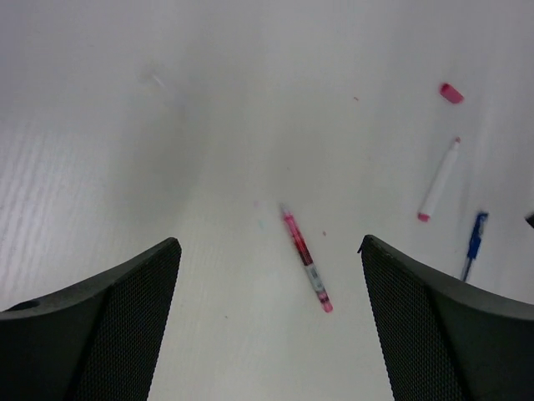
- Seen from the camera, does reaching the blue pen @ <481, 220> from its right put the hand between the red pen @ <301, 246> and the blue pen @ <481, 220>? Answer in JSON.
- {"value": "no"}
- Which way, left or right in the camera view, would the red pen @ <301, 246> need to slide to close the horizontal gap with the blue pen @ <481, 220>? Answer in JSON.
- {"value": "right"}
